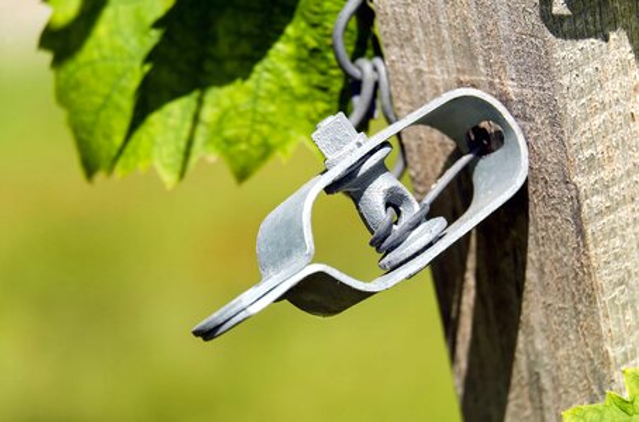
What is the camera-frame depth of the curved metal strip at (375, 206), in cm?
64.5
